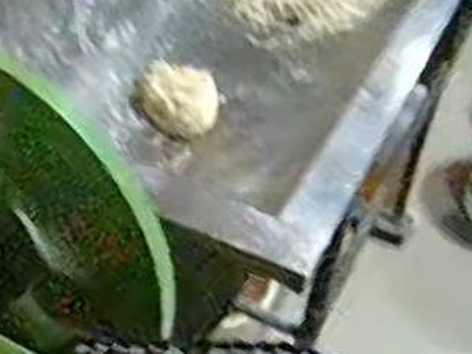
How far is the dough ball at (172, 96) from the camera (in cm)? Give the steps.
Edge pixels: (132, 101), (222, 101)
Physical span ≈ 15.7 cm
Span in pixels = 222 - 132 = 90 px
Focal length ≈ 960 px
Depth = focal length * physical span / span in pixels = 960 * 15.7 / 90 = 167.5 cm
